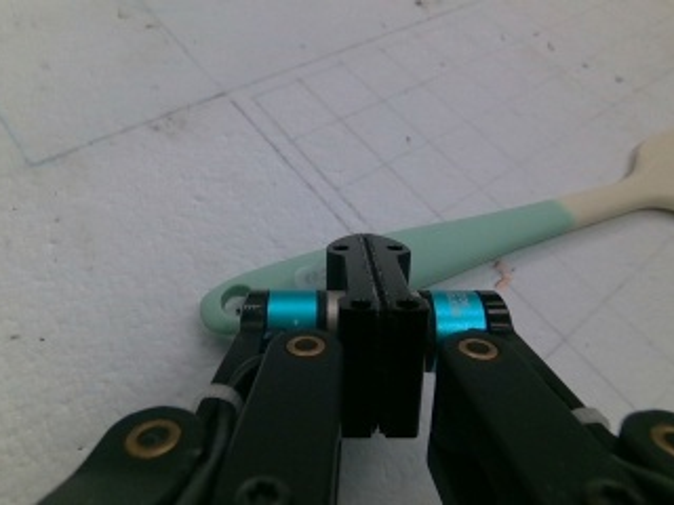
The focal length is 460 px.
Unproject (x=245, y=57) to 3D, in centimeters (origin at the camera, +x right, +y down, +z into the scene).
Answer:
(-3.4, -7.1, 16.5)

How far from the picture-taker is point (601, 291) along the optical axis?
0.130 m

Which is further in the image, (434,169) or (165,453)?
(434,169)

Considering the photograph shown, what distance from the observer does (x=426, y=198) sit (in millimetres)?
140

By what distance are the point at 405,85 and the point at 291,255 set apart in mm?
87

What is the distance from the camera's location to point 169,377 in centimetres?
10.0

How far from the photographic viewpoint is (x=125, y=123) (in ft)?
0.457

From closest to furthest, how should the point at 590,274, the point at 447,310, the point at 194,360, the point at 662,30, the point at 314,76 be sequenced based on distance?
the point at 447,310, the point at 194,360, the point at 590,274, the point at 314,76, the point at 662,30

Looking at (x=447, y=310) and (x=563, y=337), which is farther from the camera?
(x=563, y=337)

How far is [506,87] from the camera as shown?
0.177 meters

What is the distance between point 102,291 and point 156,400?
31mm

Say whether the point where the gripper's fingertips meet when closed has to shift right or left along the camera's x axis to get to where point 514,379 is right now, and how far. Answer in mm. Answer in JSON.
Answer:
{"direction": "right", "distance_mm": 19}

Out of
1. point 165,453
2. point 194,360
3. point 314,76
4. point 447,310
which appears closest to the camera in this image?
point 165,453

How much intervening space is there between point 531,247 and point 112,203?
0.393 ft

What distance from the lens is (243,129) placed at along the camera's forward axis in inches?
5.72

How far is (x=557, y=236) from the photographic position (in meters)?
0.139

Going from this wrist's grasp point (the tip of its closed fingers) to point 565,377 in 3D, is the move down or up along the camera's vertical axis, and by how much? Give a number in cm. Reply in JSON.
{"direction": "down", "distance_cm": 2.3}

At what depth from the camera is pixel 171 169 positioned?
13.2 cm

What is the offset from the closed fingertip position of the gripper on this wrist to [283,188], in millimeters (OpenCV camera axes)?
(-21, -26, 21)

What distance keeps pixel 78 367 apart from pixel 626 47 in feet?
0.797

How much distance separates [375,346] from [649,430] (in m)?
0.038

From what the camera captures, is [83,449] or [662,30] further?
[662,30]

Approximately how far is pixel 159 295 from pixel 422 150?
93mm

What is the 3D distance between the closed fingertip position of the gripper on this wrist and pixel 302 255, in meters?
0.018

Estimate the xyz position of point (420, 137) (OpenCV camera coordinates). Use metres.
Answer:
(0.028, -0.039, 0.155)

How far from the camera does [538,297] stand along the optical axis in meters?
0.126

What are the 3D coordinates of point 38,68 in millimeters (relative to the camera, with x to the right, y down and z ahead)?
(-99, -61, 147)
